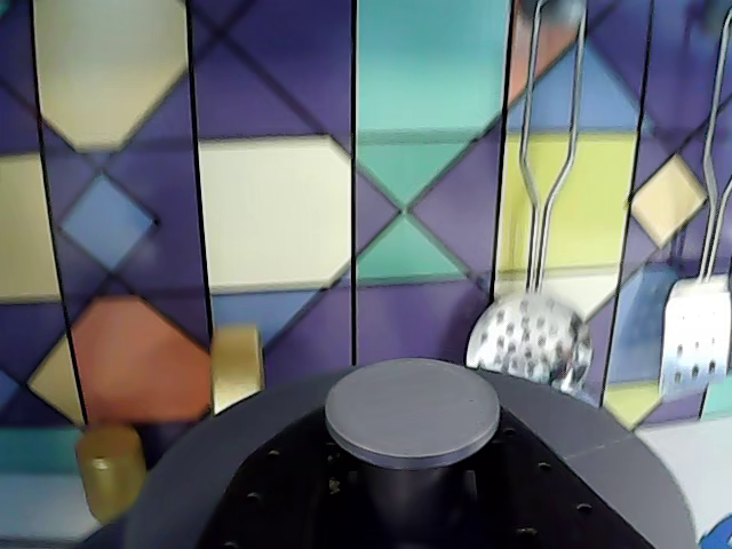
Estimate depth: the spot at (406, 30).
Approximately 0.267 m.
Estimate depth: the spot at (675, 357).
Approximately 0.313 m.
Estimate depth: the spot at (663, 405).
Approximately 0.347 m.
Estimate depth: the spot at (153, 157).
Approximately 0.268 m.
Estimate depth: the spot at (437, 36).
Approximately 0.270 m.
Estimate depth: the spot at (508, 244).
Approximately 0.303 m.
